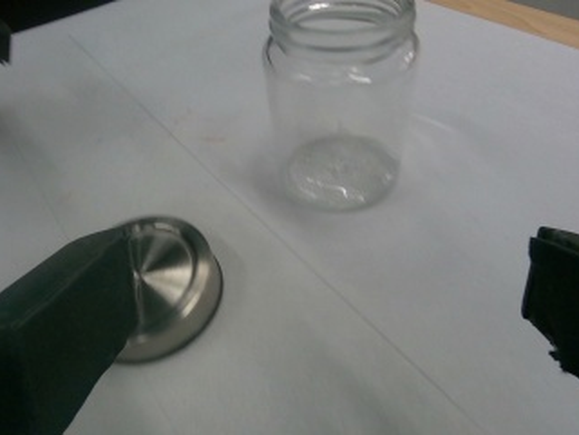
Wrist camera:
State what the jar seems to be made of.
The jar seems to be made of clear glass.
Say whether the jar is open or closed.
The jar is open, with nothing covering its mouth.
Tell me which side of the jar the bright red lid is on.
The lid is silver, not red; it's left of the jar.
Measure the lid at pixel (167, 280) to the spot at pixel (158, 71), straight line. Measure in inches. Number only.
9.1
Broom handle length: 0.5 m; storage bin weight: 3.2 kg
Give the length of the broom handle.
The broom handle is 0.5 m long.
